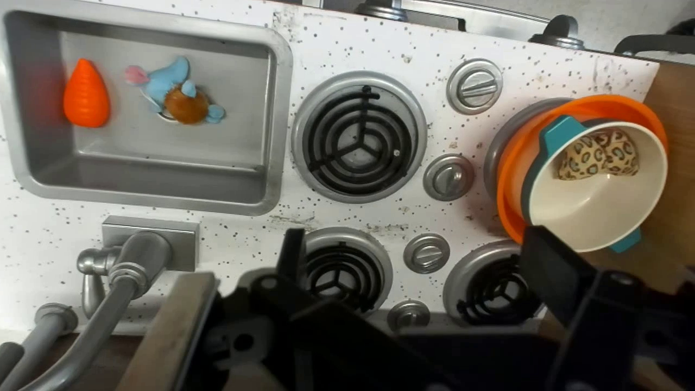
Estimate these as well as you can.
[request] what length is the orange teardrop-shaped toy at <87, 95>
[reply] That's around 7.4 cm.
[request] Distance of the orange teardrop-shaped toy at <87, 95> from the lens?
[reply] Its depth is about 43.9 cm.
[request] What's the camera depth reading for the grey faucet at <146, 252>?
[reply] 40.3 cm, roughly.
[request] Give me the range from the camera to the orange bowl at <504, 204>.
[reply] Somewhere near 37.6 cm.
